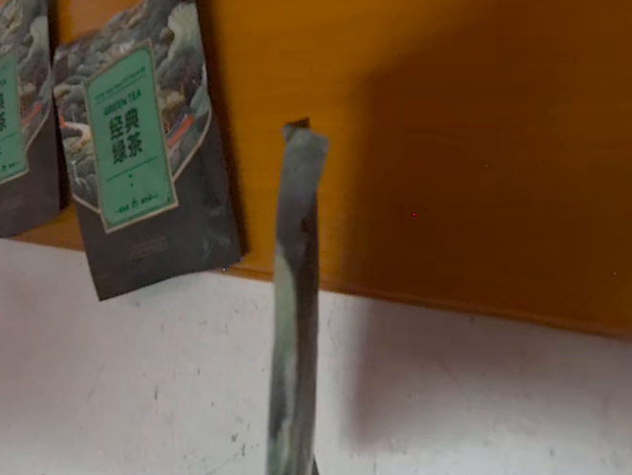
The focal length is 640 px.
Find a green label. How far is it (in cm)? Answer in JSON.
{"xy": [118, 95], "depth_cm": 21.3}
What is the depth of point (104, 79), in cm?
21.7
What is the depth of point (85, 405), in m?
0.249
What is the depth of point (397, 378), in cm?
16.3
